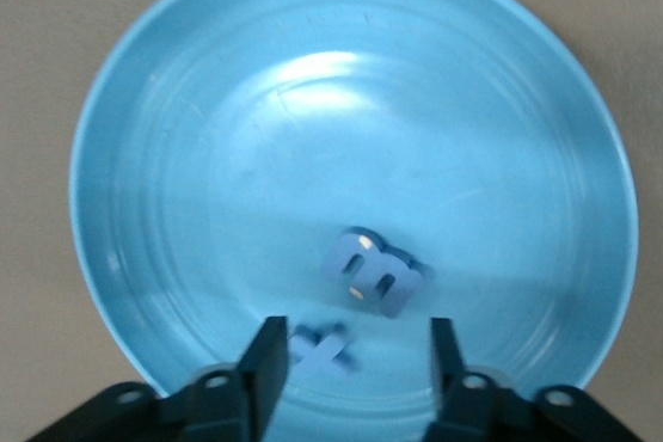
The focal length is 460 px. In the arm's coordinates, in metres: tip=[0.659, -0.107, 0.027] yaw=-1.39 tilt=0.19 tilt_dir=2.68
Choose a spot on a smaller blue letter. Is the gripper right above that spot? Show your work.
Smaller blue letter: at (321, 345)
Going straight down, the gripper lands at: (368, 317)
Offset right in the image ~ -0.021 m
Offset up in the image ~ -0.013 m
Image right, in the arm's axes = (cos(yaw), sin(yaw)) = (cos(-1.39), sin(-1.39)) = (0.180, -0.984)
Image up, in the arm's axes = (-sin(yaw), cos(yaw)) = (0.984, 0.180)
Move = offset right * image right + offset up * image up = -0.021 * (0.180, -0.984) + (-0.013) * (0.984, 0.180) = (-0.017, 0.018) m
New position = tip + move = (0.659, -0.107) + (-0.017, 0.018) = (0.642, -0.089) m
Distance to move = sqrt((-0.017)**2 + 0.018**2) = 0.025 m
Lined up (within 0.02 m)? 0.025 >= 0.02, so no
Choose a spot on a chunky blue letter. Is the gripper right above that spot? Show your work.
Chunky blue letter: at (373, 271)
Going straight down, the gripper lands at: (368, 317)
Offset right in the image ~ 0.003 m
Offset up in the image ~ 0.024 m
Image right, in the arm's axes = (cos(yaw), sin(yaw)) = (cos(-1.39), sin(-1.39)) = (0.180, -0.984)
Image up, in the arm's axes = (-sin(yaw), cos(yaw)) = (0.984, 0.180)
Move = offset right * image right + offset up * image up = 0.003 * (0.180, -0.984) + 0.024 * (0.984, 0.180) = (0.024, 0.001) m
New position = tip + move = (0.659, -0.107) + (0.024, 0.001) = (0.683, -0.106) m
Distance to move = sqrt(0.024**2 + 0.001**2) = 0.024 m
Lined up (within 0.02 m)? 0.024 >= 0.02, so no
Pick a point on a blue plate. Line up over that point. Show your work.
Blue plate: at (215, 106)
Going straight down, the gripper lands at: (368, 317)
Offset right in the image ~ -0.055 m
Offset up in the image ~ 0.087 m
Image right, in the arm's axes = (cos(yaw), sin(yaw)) = (cos(-1.39), sin(-1.39)) = (0.180, -0.984)
Image up, in the arm's axes = (-sin(yaw), cos(yaw)) = (0.984, 0.180)
Move = offset right * image right + offset up * image up = -0.055 * (0.180, -0.984) + 0.087 * (0.984, 0.180) = (0.076, 0.070) m
New position = tip + move = (0.659, -0.107) + (0.076, 0.070) = (0.735, -0.037) m
Distance to move = sqrt(0.076**2 + 0.070**2) = 0.103 m
Lined up before the move (within 0.02 m)? 0.103 >= 0.02, so no
